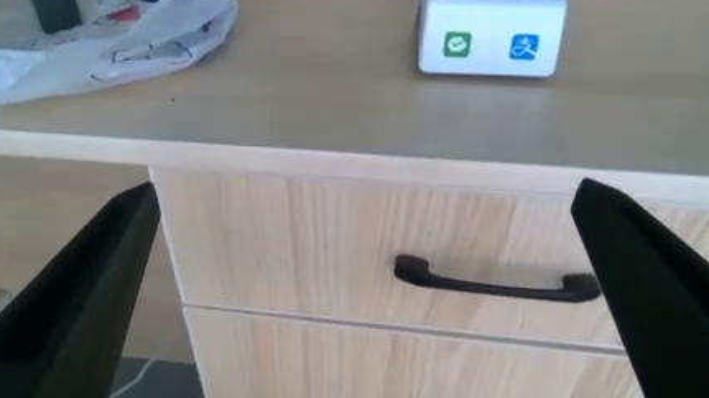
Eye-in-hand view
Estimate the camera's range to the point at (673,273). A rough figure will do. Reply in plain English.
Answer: 9 cm or so.
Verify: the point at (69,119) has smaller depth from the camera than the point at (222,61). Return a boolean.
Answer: true
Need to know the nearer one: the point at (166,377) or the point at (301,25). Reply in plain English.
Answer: Looks like the point at (301,25).
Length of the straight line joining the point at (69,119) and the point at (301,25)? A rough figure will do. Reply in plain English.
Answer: About 18 cm.
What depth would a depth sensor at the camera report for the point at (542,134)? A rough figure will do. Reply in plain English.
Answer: 30 cm or so.
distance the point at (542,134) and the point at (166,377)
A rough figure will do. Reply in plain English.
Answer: 100 cm
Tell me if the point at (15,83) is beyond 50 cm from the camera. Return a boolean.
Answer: false
